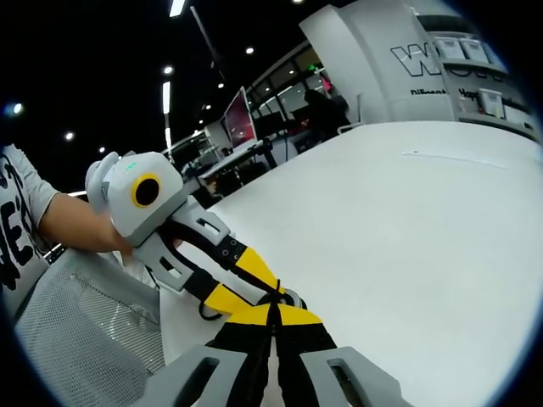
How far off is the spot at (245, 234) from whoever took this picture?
It's 31.0 centimetres away.

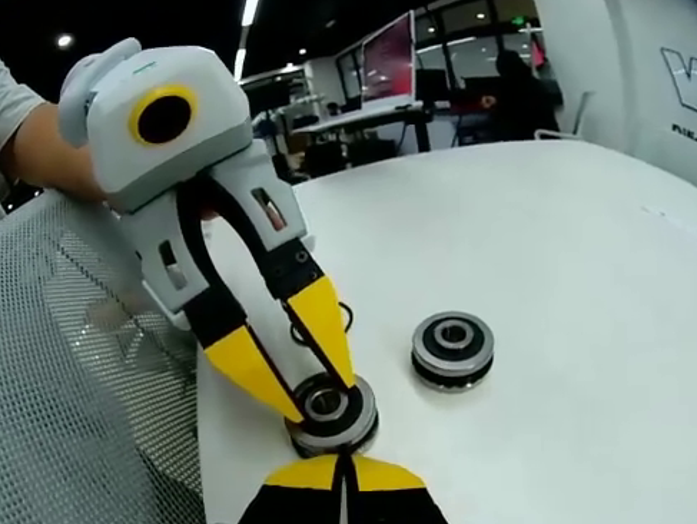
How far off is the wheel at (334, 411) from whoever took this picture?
It's 11.5 centimetres away.

